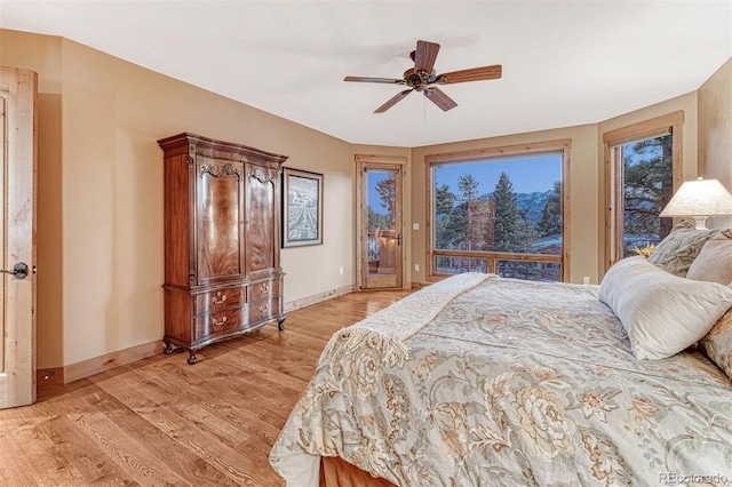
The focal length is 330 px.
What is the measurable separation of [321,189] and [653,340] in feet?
14.3

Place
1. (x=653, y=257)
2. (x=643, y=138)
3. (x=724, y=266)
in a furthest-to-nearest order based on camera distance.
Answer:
1. (x=643, y=138)
2. (x=653, y=257)
3. (x=724, y=266)

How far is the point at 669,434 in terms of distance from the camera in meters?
0.88

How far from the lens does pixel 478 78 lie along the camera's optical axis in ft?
8.13

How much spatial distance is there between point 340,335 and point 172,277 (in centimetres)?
234

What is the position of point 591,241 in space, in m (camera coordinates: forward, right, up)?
(4.69, 3.22, 0.02)

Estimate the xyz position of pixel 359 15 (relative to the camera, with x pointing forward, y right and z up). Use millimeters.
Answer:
(2217, -42, 1538)

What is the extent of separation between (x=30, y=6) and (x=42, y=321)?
217cm

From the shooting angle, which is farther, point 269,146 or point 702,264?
point 269,146

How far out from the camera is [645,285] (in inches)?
54.7

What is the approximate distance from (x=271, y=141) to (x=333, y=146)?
1285 mm

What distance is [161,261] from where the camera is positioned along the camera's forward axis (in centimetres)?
311

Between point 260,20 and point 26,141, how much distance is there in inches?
69.0

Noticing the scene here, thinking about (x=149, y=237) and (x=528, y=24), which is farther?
(x=149, y=237)

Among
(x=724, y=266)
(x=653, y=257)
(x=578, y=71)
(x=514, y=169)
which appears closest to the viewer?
(x=724, y=266)

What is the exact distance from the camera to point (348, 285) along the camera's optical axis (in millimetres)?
5656

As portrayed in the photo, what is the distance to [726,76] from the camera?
283cm

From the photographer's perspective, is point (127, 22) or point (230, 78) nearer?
point (127, 22)

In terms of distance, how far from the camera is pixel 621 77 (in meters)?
3.13

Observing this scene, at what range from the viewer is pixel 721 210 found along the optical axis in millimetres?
2406

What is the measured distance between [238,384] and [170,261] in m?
1.37

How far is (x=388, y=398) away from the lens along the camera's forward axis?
1.24 metres

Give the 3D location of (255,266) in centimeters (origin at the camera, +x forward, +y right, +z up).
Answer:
(343, -115, -24)
